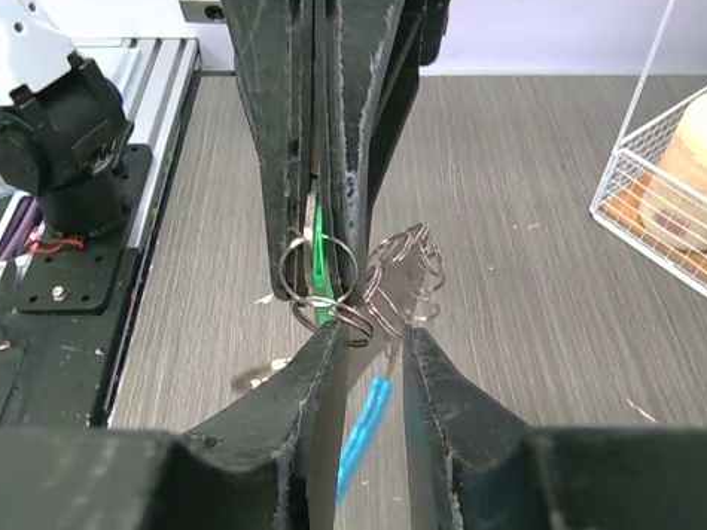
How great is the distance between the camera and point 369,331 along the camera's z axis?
5.88 inches

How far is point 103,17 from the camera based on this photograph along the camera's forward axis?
2.299 feet

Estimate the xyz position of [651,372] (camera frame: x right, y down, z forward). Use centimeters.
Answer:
(22.2, 8.1, 42.2)

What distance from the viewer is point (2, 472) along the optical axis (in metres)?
0.03

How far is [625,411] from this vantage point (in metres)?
0.40

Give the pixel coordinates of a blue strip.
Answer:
[366,425]

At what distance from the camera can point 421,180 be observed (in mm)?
558

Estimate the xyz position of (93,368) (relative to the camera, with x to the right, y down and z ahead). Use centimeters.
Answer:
(-18.9, 7.5, 43.1)

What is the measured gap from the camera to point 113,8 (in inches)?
27.30

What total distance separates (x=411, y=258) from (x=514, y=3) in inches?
24.66

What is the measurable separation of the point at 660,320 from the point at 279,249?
1.349 ft

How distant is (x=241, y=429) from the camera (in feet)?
0.26

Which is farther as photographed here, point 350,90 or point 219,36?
point 219,36

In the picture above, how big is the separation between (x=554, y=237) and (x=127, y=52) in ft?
1.75

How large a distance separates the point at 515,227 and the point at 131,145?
0.38m

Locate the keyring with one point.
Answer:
[404, 283]

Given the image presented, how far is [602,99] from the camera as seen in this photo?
64.6 centimetres

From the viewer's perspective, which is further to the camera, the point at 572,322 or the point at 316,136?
the point at 572,322

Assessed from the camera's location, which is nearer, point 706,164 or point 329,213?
point 329,213
